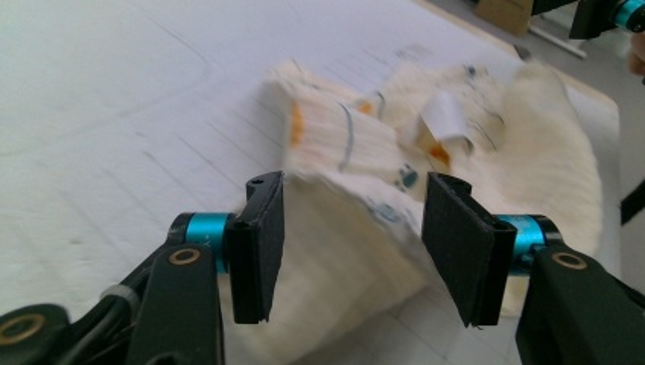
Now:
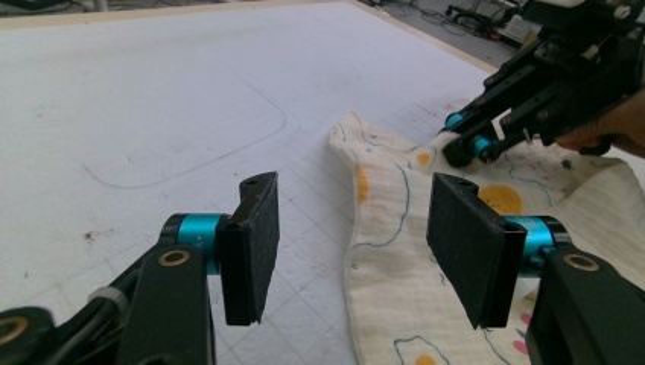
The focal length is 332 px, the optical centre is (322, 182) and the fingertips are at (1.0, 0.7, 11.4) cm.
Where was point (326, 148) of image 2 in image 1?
[256, 100]
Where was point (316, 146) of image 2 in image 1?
[244, 99]
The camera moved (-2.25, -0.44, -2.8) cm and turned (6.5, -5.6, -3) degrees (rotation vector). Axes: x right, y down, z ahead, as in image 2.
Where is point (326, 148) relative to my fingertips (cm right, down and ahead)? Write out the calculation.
Match in image 1: (256, 100)
Lens distortion: small
With the camera's turn undone = (256, 100) rotated by (-6.5, 5.6, 3) degrees = (293, 138)
Parallax in x = 293 - 326 = -33 px
Pixels from centre = 293 - 322 = -29 px
Depth = (focal length * move right - pixels from centre * move ahead) / parallax = (332 * (-2.25) - (-29) * (-2.8)) / (-33) = (-747 - 81.2) / (-33) = -828.2 / (-33) = 25.1 cm
Right of the camera = (x - centre x) * depth / focal length = (326 - 322) * 25.1 / 332 = 0.3 cm
Down from the camera = (y - centre y) * depth / focal length = (148 - 182) * 25.1 / 332 = -2.6 cm
Offset = (right, down, depth) - fingertips = (0.3, -2.6, 25.1) - (1.0, 0.7, 11.4) = (-0.7, -3.3, 13.7) cm
Between the fingers? no
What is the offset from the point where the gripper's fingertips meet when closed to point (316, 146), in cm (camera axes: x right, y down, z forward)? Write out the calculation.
Match in image 1: (244, 99)
Lens distortion: small
With the camera's turn undone = (244, 99) rotated by (-6.5, 5.6, 3) degrees = (282, 136)
Parallax in x = 282 - 316 = -34 px
Pixels from centre = 282 - 322 = -40 px
Depth = (focal length * move right - pixels from centre * move ahead) / parallax = (332 * (-2.25) - (-40) * (-2.8)) / (-34) = (-747 - 112) / (-34) = -859 / (-34) = 25.3 cm
Right of the camera = (x - centre x) * depth / focal length = (316 - 322) * 25.3 / 332 = -0.5 cm
Down from the camera = (y - centre y) * depth / focal length = (146 - 182) * 25.3 / 332 = -2.7 cm
Offset = (right, down, depth) - fingertips = (-0.5, -2.7, 25.3) - (1.0, 0.7, 11.4) = (-1.5, -3.4, 13.9) cm
Between the fingers? no
